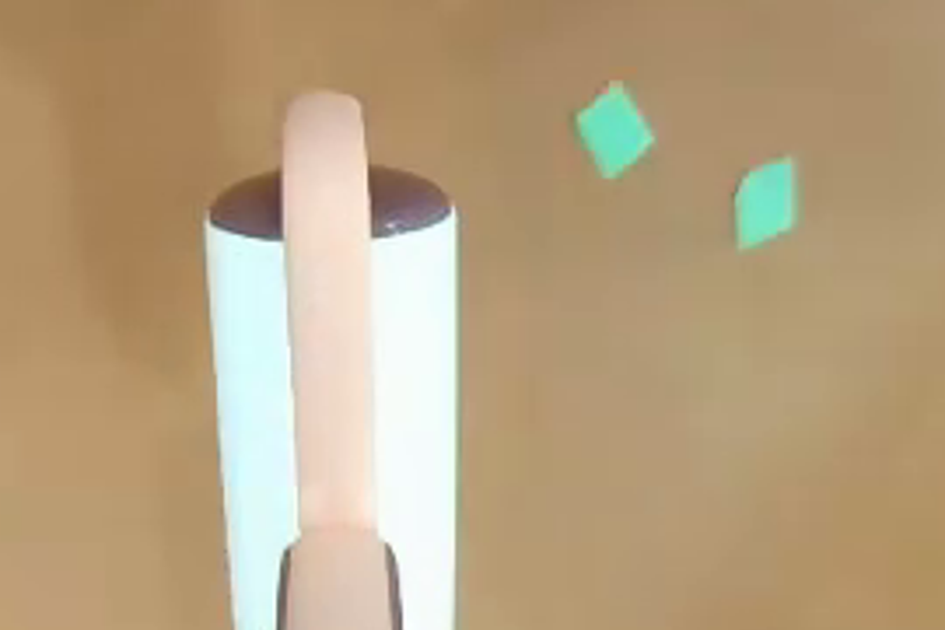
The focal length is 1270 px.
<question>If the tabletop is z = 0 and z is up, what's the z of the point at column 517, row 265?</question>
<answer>0.0cm</answer>
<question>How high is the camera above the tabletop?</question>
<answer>33.0cm</answer>
